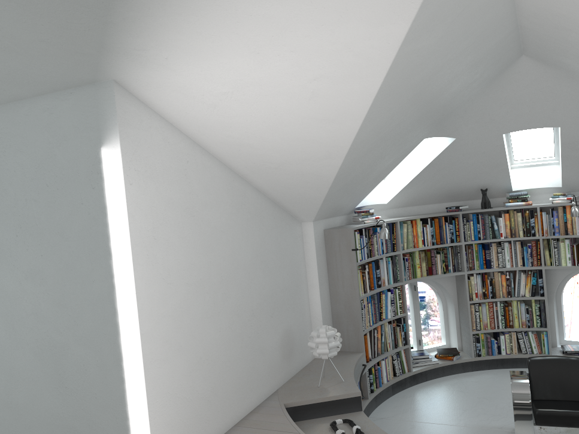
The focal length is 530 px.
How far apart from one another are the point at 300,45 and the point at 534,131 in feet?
58.2

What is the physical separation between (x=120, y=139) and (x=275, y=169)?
1452 millimetres

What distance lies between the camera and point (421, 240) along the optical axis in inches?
262

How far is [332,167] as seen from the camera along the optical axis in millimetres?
4292

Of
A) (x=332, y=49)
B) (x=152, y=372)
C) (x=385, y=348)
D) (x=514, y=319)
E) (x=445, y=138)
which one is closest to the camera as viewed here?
(x=332, y=49)

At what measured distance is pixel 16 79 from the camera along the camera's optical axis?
11.2 ft

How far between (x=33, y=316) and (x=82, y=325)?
18.5 inches

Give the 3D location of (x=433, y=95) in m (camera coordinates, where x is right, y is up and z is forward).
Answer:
(1.13, 0.95, 4.11)

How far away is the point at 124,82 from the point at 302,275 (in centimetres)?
295

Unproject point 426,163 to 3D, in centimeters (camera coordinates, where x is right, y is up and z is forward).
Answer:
(159, 62, 611)

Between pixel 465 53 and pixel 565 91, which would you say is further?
pixel 565 91

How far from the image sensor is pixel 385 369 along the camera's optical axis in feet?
20.6

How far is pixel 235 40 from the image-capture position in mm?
2833

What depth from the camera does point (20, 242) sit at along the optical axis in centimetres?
378

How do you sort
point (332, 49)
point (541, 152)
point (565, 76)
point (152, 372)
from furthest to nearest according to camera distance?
point (541, 152), point (565, 76), point (152, 372), point (332, 49)

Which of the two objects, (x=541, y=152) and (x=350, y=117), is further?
(x=541, y=152)

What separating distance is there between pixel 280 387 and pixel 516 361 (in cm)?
345

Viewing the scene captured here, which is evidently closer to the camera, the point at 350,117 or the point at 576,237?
the point at 350,117

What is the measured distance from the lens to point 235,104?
137 inches

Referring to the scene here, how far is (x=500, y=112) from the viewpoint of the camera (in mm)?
5527

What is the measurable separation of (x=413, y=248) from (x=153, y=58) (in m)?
4.43

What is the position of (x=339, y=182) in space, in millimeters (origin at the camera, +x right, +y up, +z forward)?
(454, 309, 4781)

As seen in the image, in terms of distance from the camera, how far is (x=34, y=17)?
2792 millimetres
